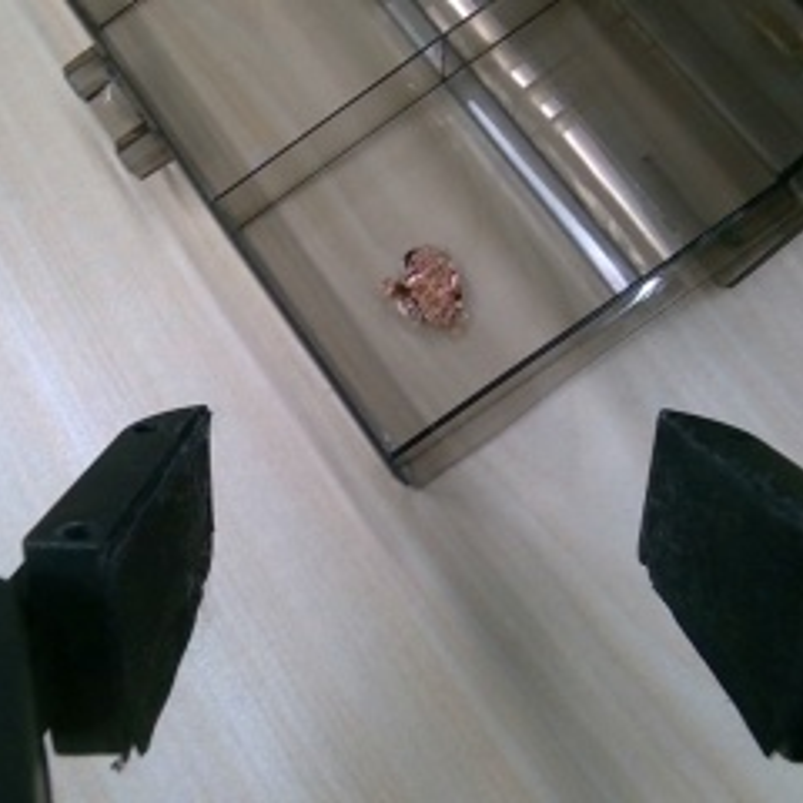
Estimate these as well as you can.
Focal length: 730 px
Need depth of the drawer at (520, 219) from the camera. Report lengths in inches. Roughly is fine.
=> Maybe 7 in.
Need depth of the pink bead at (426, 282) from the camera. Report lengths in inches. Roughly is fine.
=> Maybe 7 in.
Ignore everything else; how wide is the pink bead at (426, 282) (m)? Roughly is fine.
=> About 0.02 m across.
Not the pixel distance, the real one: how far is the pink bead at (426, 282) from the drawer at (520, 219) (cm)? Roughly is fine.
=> Best guess: 3 cm.
